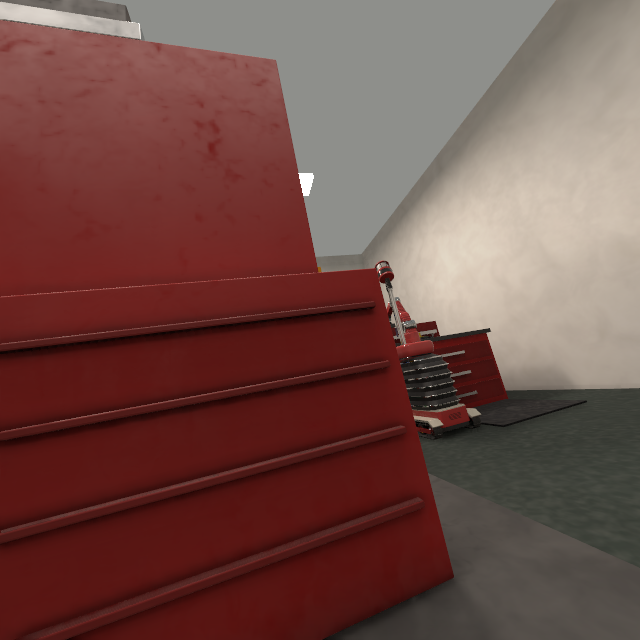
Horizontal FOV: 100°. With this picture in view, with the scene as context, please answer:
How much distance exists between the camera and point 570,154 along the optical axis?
9.548 ft

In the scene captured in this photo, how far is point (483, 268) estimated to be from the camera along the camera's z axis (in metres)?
4.11

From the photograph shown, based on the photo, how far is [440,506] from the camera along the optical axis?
448 mm

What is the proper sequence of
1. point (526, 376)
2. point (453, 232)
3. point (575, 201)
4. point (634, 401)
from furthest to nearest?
point (453, 232) → point (526, 376) → point (575, 201) → point (634, 401)

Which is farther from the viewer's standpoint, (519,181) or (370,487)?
(519,181)

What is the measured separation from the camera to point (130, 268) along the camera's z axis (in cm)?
35.1

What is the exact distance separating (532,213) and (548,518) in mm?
3635

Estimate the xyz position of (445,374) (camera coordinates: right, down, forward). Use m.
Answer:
(1.130, 0.491, 2.401)

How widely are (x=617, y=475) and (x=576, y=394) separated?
2220mm

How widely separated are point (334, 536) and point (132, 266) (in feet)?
1.31

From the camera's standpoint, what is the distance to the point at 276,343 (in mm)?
320

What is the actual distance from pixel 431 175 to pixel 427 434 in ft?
15.10

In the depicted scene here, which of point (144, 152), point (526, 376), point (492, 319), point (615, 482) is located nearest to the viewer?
point (144, 152)

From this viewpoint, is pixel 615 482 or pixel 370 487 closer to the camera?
pixel 370 487

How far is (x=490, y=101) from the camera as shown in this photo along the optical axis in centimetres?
368.8

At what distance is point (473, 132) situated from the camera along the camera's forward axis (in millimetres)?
3993

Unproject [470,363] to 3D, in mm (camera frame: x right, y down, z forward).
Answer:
(1831, 529, 3244)

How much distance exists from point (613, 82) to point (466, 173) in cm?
173.3

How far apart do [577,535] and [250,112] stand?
1.50m

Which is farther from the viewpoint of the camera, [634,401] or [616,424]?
[634,401]

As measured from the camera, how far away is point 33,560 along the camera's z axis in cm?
22.4

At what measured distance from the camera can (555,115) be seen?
9.832 ft

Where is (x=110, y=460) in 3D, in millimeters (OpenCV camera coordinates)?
(-200, 134, 254)
